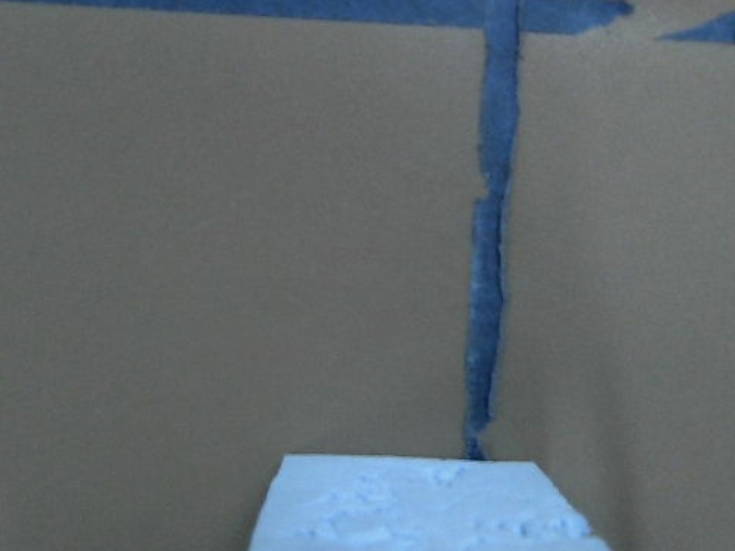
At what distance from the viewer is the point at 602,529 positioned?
6.91 inches

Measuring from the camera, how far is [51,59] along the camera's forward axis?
0.167m

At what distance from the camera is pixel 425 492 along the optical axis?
5.74 inches

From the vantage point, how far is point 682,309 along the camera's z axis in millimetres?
174

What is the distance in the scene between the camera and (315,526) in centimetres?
12.6

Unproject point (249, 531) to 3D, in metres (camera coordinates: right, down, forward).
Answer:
(-0.030, 0.064, 0.172)

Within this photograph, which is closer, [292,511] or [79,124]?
[292,511]

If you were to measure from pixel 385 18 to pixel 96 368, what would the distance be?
11.4 centimetres

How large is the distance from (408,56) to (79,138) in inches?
3.36

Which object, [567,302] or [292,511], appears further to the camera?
[567,302]

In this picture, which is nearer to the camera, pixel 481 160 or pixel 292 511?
pixel 292 511

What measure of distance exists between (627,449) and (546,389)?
25 millimetres

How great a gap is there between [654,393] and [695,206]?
0.158 feet

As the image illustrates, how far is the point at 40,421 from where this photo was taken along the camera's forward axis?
0.170m

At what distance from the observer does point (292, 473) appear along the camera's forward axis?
0.517 feet

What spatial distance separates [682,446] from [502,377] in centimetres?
4.8

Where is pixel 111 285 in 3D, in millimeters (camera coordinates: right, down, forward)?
(-64, 3, 169)

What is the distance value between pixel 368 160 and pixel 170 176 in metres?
0.050

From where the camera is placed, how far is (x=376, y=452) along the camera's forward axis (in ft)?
0.567

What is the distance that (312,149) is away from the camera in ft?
0.558

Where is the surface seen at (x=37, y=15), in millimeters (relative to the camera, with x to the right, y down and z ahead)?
(-83, -65, 167)
